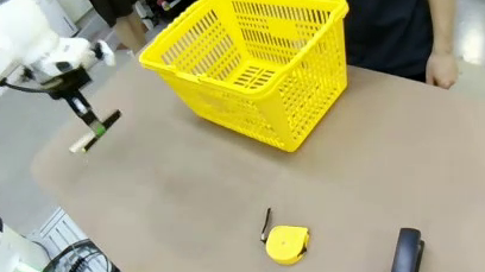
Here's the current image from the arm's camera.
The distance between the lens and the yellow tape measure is 63.0 cm.
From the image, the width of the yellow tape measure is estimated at 6.4 cm.
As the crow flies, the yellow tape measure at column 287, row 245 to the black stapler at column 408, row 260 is 18.7 cm.
